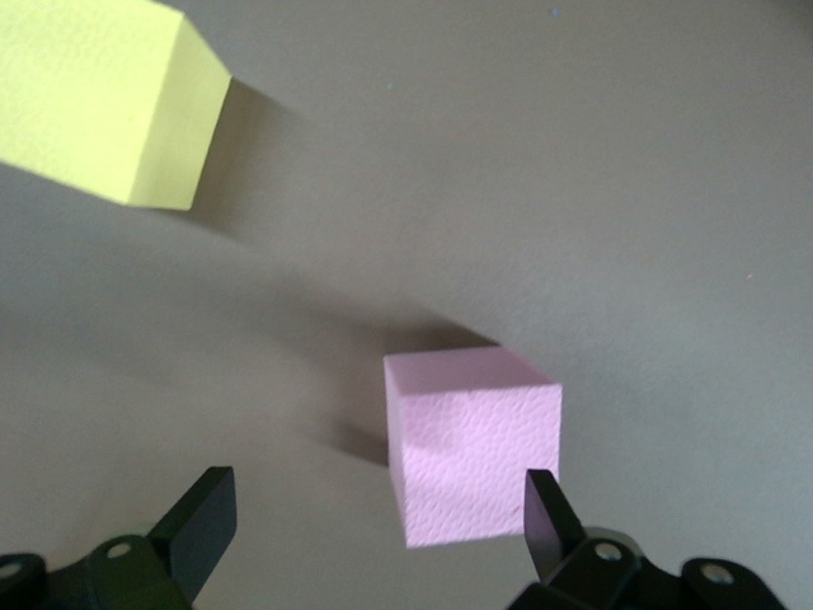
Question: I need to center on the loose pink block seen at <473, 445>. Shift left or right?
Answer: right

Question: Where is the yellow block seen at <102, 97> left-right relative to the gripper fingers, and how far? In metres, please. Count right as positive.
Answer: -0.082

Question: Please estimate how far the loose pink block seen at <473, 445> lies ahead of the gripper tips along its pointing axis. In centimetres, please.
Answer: 1.6

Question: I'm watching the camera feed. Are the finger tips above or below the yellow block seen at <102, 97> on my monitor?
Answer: below

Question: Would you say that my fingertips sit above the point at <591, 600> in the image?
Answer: yes

